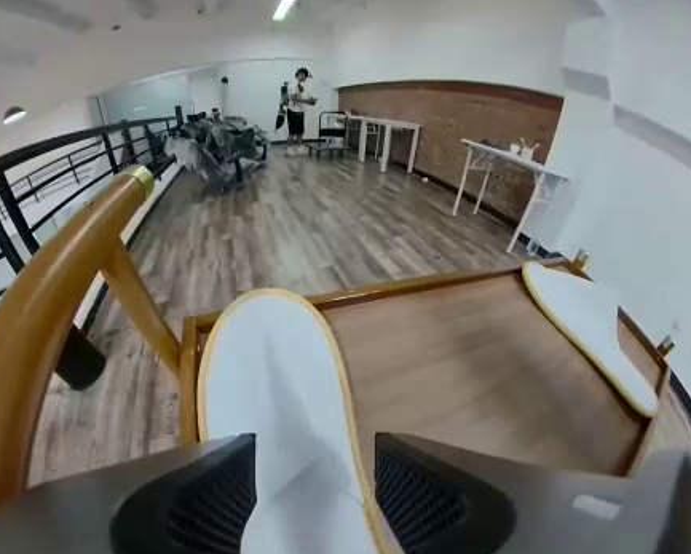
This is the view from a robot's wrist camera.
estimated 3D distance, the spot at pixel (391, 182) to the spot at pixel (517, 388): 3.16 m
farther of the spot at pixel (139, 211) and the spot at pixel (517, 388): the spot at pixel (139, 211)
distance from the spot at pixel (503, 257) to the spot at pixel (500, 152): 0.84 m
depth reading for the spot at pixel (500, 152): 1.73 m
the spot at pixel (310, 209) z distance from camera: 2.21 m
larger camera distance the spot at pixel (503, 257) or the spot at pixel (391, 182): the spot at pixel (391, 182)
